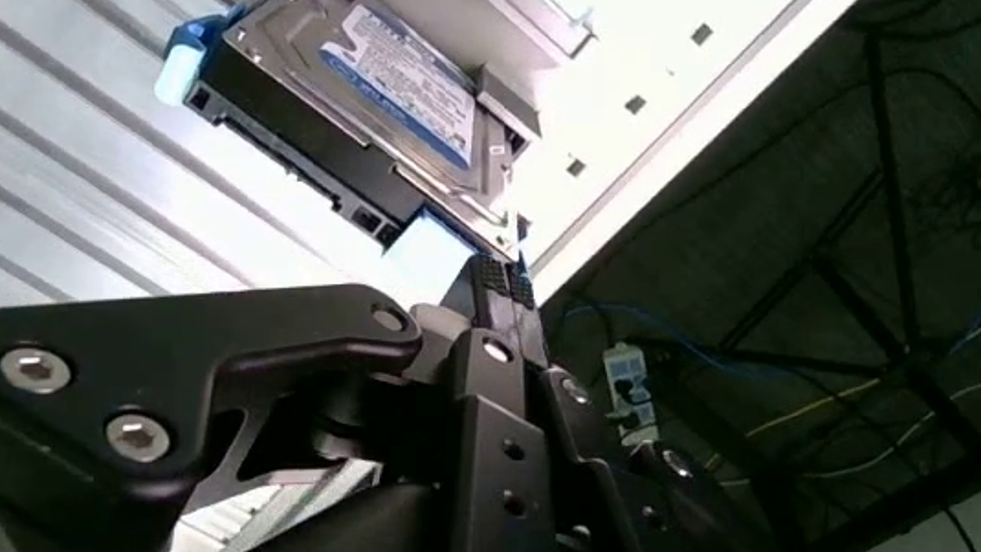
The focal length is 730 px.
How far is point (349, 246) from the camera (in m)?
0.386
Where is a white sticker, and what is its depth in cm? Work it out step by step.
Location: (391, 65)
Edge pixels: (343, 30), (472, 130)
Span in the image = √((472 - 343)² + (130 - 30)²) = 163 px
Real span ≈ 5.6 cm
Depth = focal length × real span / span in the image = 730 × 5.6 / 163 = 25.1 cm
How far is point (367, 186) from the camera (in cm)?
20.3
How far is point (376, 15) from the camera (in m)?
0.287
